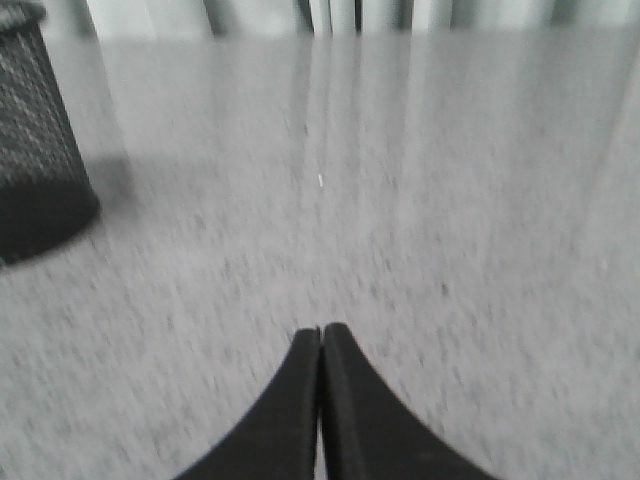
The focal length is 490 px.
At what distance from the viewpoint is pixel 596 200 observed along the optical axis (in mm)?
265

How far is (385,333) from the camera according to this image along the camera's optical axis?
190 millimetres

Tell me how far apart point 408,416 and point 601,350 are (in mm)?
138

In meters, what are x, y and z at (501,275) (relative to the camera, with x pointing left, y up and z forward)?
(-0.078, -0.020, 0.216)

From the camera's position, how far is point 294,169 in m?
0.302

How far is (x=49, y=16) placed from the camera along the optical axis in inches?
21.75

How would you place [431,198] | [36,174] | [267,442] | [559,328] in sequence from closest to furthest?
[267,442] → [559,328] → [36,174] → [431,198]

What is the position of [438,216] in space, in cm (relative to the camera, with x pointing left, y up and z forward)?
(-6.0, 0.7, 25.6)

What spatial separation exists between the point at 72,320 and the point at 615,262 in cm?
23.4

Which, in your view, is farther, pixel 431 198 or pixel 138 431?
pixel 431 198

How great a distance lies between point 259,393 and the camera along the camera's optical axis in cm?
16.8

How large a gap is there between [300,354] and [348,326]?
9.8cm

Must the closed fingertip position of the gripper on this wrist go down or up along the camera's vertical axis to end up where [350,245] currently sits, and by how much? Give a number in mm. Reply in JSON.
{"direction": "up", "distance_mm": 24}

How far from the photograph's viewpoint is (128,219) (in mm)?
259

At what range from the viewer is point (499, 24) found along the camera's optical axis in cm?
57.1

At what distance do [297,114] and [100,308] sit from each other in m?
0.222

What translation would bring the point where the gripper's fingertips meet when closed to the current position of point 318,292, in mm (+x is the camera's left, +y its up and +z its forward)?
(3, 5, 92)

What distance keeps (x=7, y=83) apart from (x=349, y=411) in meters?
0.199

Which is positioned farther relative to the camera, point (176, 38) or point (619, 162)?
point (176, 38)

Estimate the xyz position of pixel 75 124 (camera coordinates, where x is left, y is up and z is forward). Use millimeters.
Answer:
(183, 77, 365)

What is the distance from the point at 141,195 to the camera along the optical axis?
10.99 inches

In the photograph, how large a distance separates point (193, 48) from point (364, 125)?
26.4cm

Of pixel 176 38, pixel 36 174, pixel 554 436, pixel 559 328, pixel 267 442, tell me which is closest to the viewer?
pixel 267 442

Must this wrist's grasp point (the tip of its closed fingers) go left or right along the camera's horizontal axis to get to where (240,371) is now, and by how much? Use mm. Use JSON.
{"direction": "left", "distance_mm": 31}

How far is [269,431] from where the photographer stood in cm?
7.2

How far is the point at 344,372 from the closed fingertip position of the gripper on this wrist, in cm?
2.8

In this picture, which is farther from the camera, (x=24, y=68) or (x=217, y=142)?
(x=217, y=142)
